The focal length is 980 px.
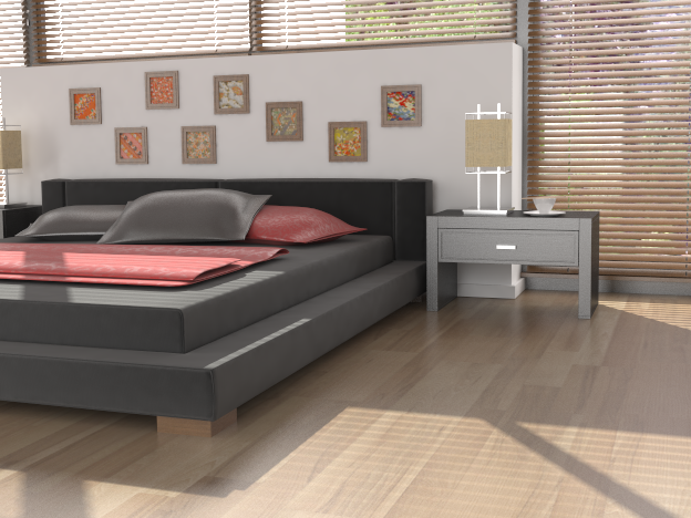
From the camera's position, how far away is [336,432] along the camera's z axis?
260 centimetres

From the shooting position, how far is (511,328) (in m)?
3.99

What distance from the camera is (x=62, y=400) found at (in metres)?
2.67

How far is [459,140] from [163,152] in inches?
63.2

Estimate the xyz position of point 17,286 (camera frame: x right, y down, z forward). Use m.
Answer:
(-1.07, 0.09, 3.15)

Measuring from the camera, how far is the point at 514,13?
4.82 metres

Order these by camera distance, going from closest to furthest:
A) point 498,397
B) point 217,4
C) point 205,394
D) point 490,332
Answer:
point 205,394, point 498,397, point 490,332, point 217,4

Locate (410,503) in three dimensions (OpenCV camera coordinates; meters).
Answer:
(0.14, 0.52, 2.10)

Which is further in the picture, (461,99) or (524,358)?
(461,99)

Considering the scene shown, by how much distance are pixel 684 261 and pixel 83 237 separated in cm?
282

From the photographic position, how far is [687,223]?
4745 mm

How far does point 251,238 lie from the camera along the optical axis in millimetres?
4295

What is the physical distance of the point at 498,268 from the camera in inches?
186

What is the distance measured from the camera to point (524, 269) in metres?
4.99

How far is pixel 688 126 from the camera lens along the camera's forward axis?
4.62m

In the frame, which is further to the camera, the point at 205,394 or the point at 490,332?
the point at 490,332

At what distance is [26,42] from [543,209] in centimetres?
333

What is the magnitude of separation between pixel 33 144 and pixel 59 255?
2.16m

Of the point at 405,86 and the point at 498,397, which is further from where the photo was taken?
the point at 405,86

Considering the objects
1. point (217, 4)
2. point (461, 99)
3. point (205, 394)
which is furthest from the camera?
point (217, 4)

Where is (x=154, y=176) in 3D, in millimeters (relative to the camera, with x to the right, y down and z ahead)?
(-1033, -446, 5256)

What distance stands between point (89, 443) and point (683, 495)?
143 cm

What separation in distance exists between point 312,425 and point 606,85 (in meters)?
2.82
